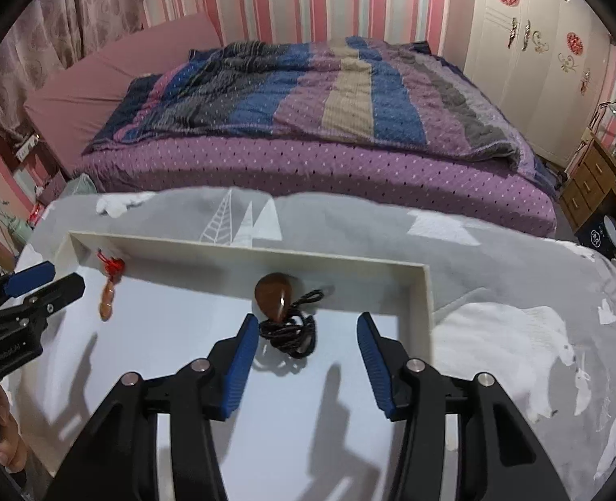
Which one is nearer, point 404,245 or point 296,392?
point 296,392

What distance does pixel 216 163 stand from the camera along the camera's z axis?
2.374 feet

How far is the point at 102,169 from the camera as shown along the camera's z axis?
786 mm

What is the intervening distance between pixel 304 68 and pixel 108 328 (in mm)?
1287

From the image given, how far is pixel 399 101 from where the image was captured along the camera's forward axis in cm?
76.4

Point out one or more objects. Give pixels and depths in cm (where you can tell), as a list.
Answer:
- coiled black cord (292, 334)
- brown teardrop pendant (274, 297): 15.6 cm
- grey cloth (488, 270): 17.2 cm
- orange pendant (107, 301): 16.0 cm
- tray (423, 286): 13.6 cm

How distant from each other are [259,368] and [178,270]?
3.87 inches

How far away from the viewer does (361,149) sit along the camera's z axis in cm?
67.9

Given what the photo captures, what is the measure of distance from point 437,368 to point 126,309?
0.240 meters

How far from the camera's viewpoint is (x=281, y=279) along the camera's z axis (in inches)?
6.39

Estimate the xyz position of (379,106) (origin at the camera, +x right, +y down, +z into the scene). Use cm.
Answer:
(24.9, -50.1, 73.6)

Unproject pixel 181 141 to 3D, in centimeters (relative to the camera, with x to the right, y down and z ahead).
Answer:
(-46.8, -40.5, 77.1)

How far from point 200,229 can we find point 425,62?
6.231 ft

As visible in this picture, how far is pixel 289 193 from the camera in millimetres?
748

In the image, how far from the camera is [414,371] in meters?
0.071

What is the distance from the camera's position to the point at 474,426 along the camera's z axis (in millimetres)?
49

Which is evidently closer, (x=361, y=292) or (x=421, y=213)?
(x=361, y=292)

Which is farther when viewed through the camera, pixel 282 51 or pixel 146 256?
pixel 282 51
